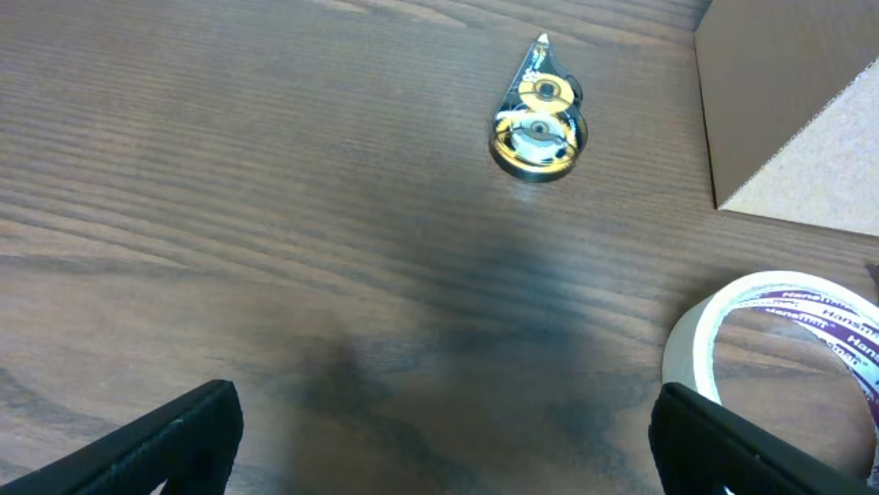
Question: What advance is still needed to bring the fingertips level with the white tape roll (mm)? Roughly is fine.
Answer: 78

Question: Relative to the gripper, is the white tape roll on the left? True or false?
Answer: False.

